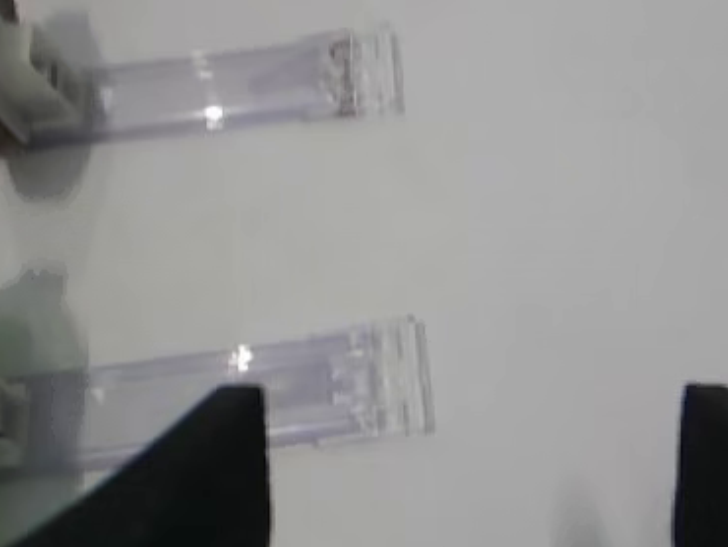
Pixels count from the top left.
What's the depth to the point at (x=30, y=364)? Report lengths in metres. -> approx. 0.339 metres
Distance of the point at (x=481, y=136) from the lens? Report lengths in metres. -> approx. 0.351 metres
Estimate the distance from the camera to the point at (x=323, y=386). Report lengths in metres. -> approx. 0.320 metres
